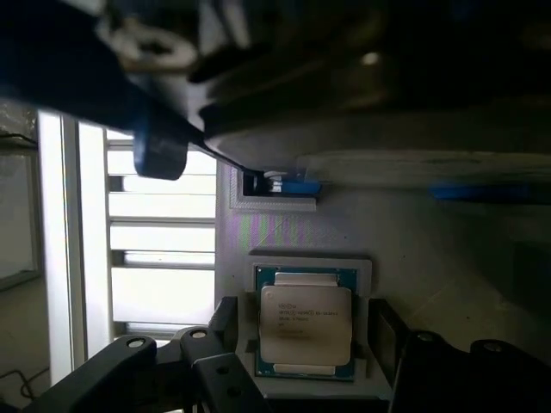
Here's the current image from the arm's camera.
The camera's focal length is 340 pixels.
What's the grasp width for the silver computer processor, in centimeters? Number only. 4.2
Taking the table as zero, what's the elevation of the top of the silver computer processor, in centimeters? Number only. 1.9
